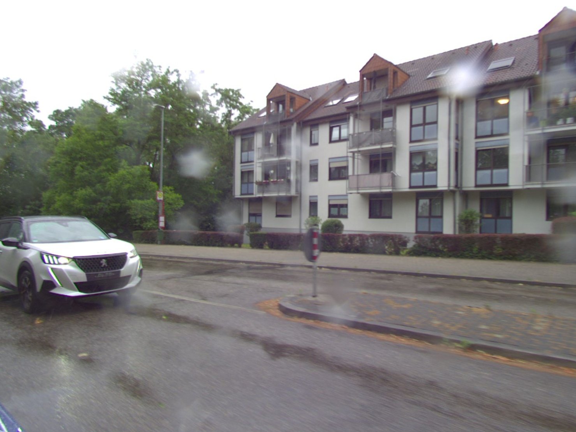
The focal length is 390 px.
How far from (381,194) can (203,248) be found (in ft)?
39.8

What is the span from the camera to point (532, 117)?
2019cm

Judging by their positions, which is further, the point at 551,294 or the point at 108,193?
the point at 108,193

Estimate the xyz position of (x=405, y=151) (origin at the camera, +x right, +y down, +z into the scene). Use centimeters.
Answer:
(717, -384, 2348)

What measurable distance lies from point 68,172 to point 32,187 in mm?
10063

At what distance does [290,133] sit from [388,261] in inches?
722

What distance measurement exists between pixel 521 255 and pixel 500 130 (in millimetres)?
10044

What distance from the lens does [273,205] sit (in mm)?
32303

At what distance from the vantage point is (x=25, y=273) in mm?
6301

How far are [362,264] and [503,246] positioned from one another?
5690mm

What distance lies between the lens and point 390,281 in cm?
1624

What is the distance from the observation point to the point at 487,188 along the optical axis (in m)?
21.9

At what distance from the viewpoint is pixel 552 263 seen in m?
11.7

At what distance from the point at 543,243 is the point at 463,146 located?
10.3m

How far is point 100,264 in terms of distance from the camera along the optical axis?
22.2 feet

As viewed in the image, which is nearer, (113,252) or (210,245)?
(113,252)

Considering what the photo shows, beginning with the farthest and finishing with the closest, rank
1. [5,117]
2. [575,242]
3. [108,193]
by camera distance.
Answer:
[5,117]
[108,193]
[575,242]

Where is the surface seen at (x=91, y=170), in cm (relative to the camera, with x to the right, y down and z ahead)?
(-1573, -360, 3175)

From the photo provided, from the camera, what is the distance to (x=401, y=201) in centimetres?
2467

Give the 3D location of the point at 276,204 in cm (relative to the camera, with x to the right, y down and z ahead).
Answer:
(-92, -94, 3211)

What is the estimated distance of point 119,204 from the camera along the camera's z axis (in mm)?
31012

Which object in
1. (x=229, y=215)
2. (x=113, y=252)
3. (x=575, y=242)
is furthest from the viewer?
(x=229, y=215)

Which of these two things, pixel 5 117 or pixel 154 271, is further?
pixel 5 117
